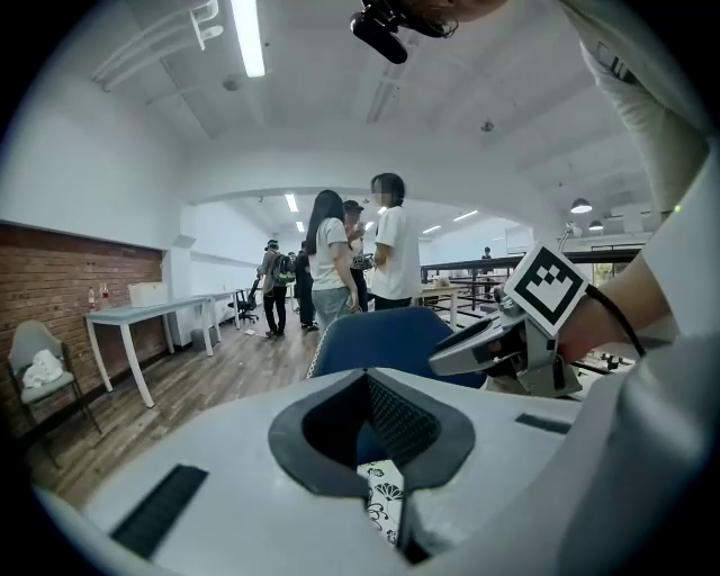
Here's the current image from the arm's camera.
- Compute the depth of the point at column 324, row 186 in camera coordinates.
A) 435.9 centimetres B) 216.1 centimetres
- B
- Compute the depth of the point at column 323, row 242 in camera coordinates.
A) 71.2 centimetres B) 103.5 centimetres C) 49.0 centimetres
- B
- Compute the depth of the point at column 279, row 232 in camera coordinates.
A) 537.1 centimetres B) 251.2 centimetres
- A
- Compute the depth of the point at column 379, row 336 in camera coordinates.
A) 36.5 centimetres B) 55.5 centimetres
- A
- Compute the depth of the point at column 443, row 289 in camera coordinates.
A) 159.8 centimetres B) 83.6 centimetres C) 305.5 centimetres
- A
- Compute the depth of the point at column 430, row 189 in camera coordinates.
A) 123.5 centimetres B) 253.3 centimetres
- B
